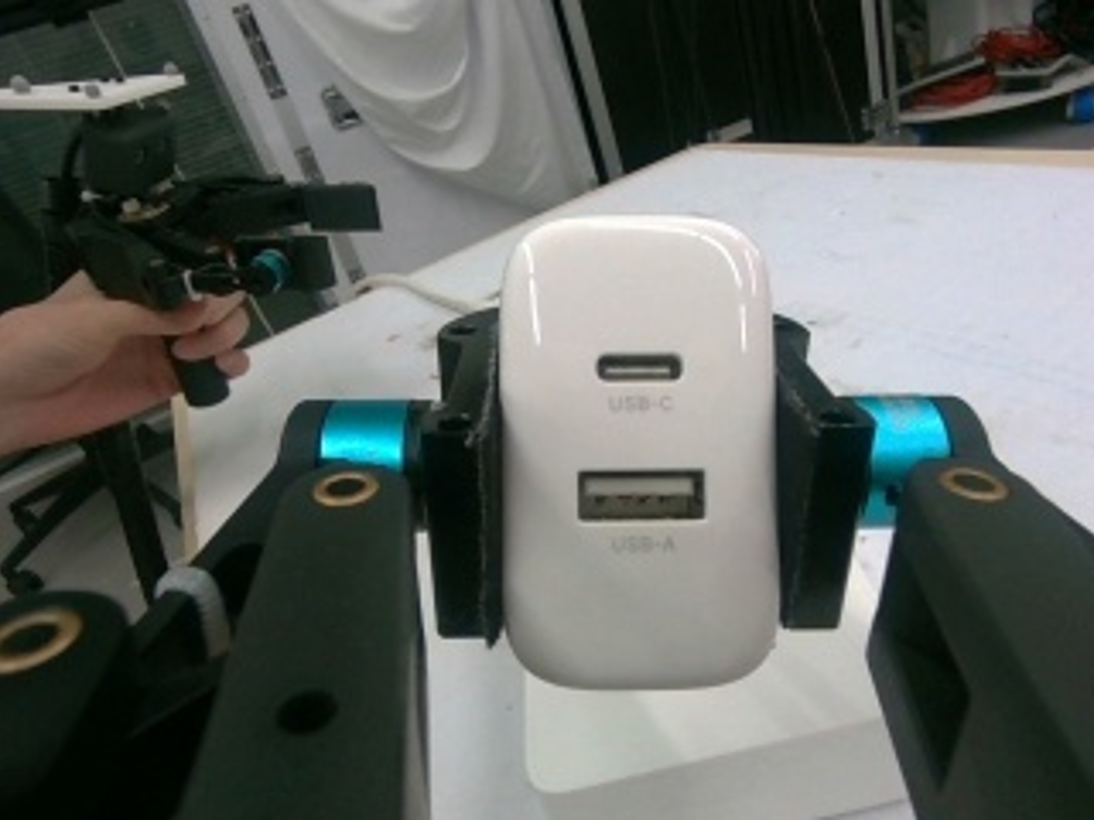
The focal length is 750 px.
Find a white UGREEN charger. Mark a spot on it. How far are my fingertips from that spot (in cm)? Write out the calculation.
Where the fingertips would meet: pixel (615, 452), depth ≈ 11.2 cm
White UGREEN charger: pixel (634, 343), depth ≈ 9.3 cm
Forward = object depth - fingertip depth = 9.3 - 11.2 = -1.9 cm
Right of the fingertips ≈ 0.1 cm
Down from the fingertips ≈ -1.5 cm
Straight-line distance = √(forward² + right² + down²) = √((-1.9)² + 0.1² + (-1.5)²) = 2.4 cm
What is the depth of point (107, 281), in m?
0.33
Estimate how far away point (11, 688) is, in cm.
5.2
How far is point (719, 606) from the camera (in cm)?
9.2
